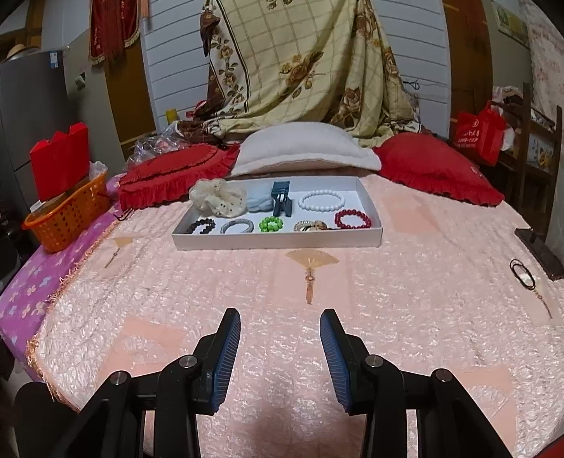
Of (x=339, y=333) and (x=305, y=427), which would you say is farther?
(x=305, y=427)

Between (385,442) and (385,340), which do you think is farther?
(385,340)

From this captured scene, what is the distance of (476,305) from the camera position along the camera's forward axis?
0.730 ft

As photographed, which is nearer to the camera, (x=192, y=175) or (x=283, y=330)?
(x=283, y=330)

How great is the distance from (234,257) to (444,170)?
1.730ft

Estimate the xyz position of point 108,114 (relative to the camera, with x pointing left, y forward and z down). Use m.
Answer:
(1.170, 1.190, -0.835)

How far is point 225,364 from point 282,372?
14.9 centimetres

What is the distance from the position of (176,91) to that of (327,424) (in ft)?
5.117

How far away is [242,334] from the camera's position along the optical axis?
0.779ft

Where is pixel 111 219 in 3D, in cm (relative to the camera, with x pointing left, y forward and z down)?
(46.8, 54.1, -3.9)

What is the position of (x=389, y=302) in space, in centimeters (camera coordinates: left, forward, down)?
(-12.9, 25.4, 8.4)

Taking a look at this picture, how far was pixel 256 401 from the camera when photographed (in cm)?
17.2

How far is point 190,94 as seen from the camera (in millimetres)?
1167

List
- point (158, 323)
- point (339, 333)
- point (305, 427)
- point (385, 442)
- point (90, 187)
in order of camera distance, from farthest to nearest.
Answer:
1. point (90, 187)
2. point (158, 323)
3. point (305, 427)
4. point (339, 333)
5. point (385, 442)

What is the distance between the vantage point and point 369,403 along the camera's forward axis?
5.5 cm

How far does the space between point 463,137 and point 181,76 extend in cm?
161.2

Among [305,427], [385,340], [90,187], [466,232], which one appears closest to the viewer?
[305,427]

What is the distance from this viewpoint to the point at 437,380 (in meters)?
0.057

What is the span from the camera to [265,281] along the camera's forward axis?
0.304 m

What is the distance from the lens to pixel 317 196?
0.498 m

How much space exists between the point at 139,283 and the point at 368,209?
40.6 centimetres

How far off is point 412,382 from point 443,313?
0.225 meters

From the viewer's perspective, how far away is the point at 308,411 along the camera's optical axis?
0.527 feet
